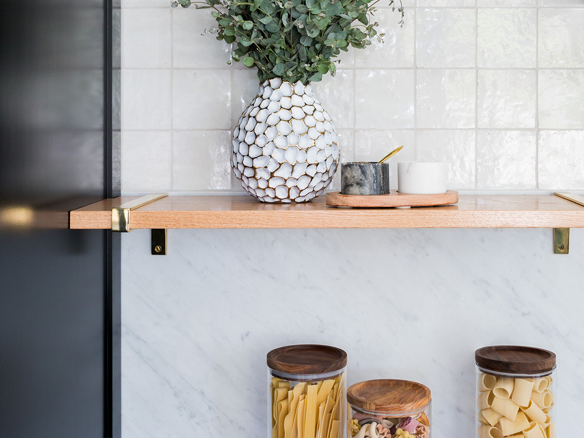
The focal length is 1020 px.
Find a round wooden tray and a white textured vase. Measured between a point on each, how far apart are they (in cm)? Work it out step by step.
Round wooden tray: at (388, 200), depth ≈ 154.1 cm
White textured vase: at (284, 144), depth ≈ 154.8 cm
Gap in the image plane ≈ 17.8 cm
Depth gap = 154.8 − 154.1 = 0.7 cm
Straight-line distance = √(gap in the image plane² + depth gap²) = √(17.8² + 0.7²) = 17.8 cm
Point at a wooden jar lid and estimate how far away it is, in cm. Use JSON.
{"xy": [514, 359], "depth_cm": 158.6}
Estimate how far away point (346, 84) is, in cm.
175.7
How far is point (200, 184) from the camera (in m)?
1.753
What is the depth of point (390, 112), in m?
1.756
